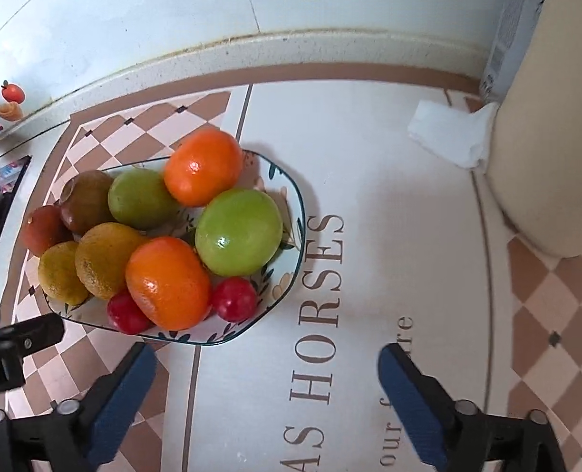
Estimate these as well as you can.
> Along the viewing direction, how far away is pixel (198, 95)?
Somewhere near 32.2 cm.
> Is it pixel (32, 245) or pixel (95, 50) that's closer to the camera?
Pretty sure it's pixel (32, 245).
> Next, the distance between pixel (255, 95) and pixel (198, 95).
Estimated: 7.7 cm.
> Quick one: depth of pixel (255, 95)?
Roughly 30.4 cm from the viewpoint.
> what depth is pixel (71, 112) at
Pixel (71, 112) sits about 36.5 cm away.
> Looking at this photo, what's the depth of pixel (383, 240)?
I'd estimate 21.9 cm.
> What is the distance between pixel (71, 112) and pixel (383, 240), measured point to point?
Roughly 51.1 cm.
